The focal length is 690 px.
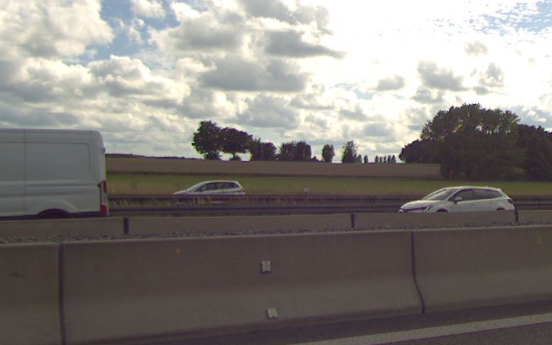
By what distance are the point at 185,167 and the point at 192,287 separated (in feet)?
30.2

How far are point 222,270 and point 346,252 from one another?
130cm

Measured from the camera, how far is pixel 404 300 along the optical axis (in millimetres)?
7033

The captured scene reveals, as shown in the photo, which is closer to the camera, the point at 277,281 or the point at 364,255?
the point at 277,281

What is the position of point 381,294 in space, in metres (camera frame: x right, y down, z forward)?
(1.08, 1.18, 6.94)

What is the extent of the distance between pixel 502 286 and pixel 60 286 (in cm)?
466

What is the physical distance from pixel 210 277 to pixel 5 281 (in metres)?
1.66

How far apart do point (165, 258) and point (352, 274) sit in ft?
6.29

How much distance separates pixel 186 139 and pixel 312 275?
9.08 m

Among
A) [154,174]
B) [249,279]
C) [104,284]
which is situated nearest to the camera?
[104,284]

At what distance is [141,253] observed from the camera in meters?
6.09

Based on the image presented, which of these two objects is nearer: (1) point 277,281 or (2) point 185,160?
(1) point 277,281

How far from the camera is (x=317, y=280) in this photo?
22.3 ft

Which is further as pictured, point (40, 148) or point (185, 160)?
point (185, 160)

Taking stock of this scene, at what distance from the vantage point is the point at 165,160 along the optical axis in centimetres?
1513

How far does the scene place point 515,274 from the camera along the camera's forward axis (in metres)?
7.80

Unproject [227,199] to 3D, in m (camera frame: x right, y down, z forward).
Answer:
(-1.92, 1.03, 28.06)

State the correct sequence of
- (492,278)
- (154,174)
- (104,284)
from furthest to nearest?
(154,174)
(492,278)
(104,284)

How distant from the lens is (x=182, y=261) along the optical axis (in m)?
6.25

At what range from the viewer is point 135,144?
14.9 m

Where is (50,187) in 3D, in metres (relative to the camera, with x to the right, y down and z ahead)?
(-4.39, 0.29, 14.14)

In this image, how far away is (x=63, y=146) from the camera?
14.3 metres

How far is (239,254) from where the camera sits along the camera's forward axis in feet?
21.2
